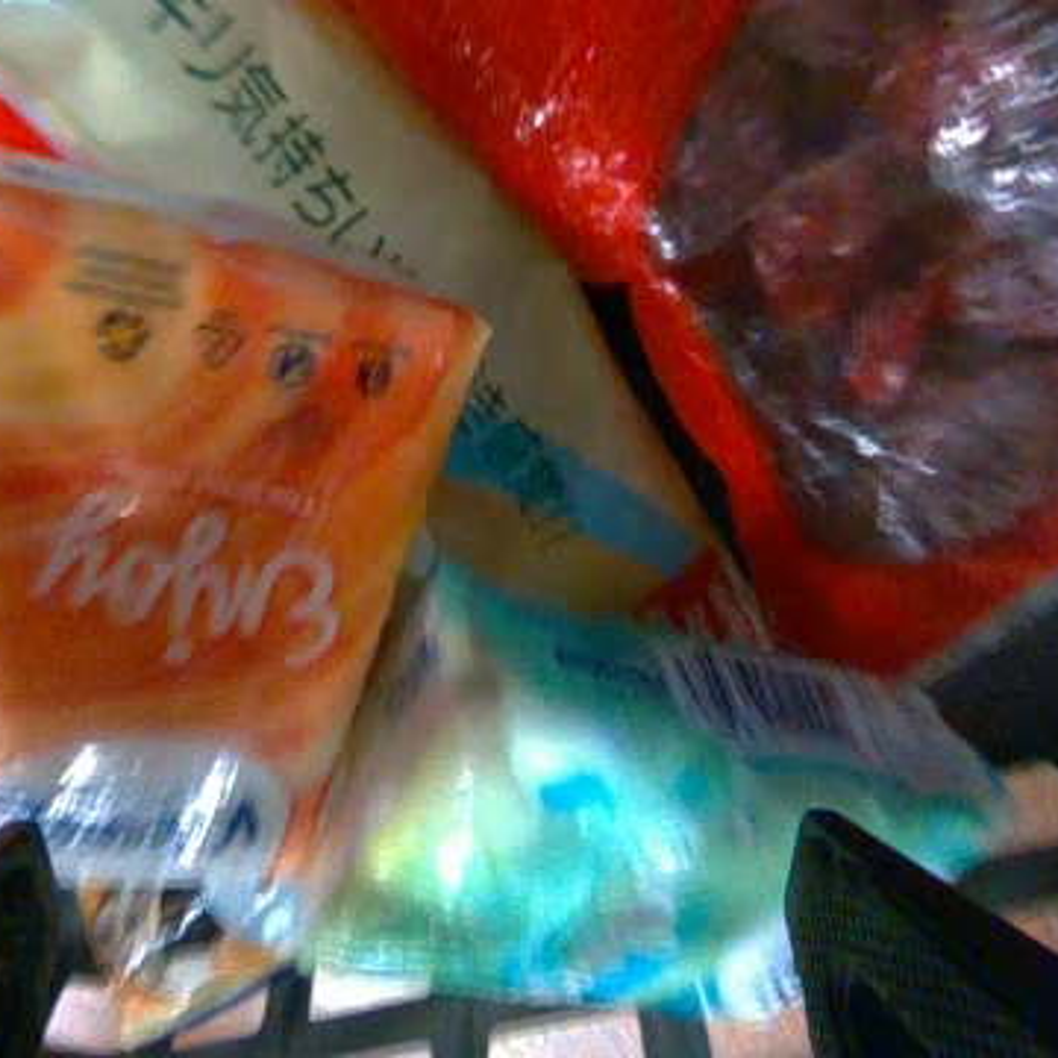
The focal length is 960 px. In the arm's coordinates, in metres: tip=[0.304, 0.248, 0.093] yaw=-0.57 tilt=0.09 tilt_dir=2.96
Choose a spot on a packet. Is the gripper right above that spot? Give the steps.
Packet: at (592, 765)
Going straight down, the gripper lands at: (425, 822)
Error right in the image ≈ 0.017 m
Error up in the image ≈ 0.006 m
Image right, in the arm's axes = (cos(yaw), sin(yaw)) = (cos(-0.57), sin(-0.57)) = (0.842, -0.540)
Image up, in the arm's axes = (-sin(yaw), cos(yaw)) = (0.540, 0.842)
Move = error right * image right + error up * image up = 0.017 * (0.842, -0.540) + 0.006 * (0.540, 0.842) = (0.018, -0.004) m
Goal = tip + move = (0.304, 0.248) + (0.018, -0.004) = (0.322, 0.244) m
Distance to move = sqrt(0.018^2 + (-0.004)^2) = 0.018 m
Lined up (within 0.02 m)? 0.018 < 0.02, so yes
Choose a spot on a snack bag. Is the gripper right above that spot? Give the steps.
Snack bag: at (186, 392)
Going straight down, the gripper lands at: (425, 822)
Error right in the image ≈ -0.022 m
Error up in the image ≈ 0.045 m
Image right, in the arm's axes = (cos(yaw), sin(yaw)) = (cos(-0.57), sin(-0.57)) = (0.842, -0.540)
Image up, in the arm's axes = (-sin(yaw), cos(yaw)) = (0.540, 0.842)
Move = error right * image right + error up * image up = -0.022 * (0.842, -0.540) + 0.045 * (0.540, 0.842) = (0.006, 0.050) m
Goal = tip + move = (0.304, 0.248) + (0.006, 0.050) = (0.310, 0.298) m
Distance to move = sqrt(0.006^2 + 0.050^2) = 0.050 m
Lined up (within 0.02 m)? 0.050 >= 0.02, so no
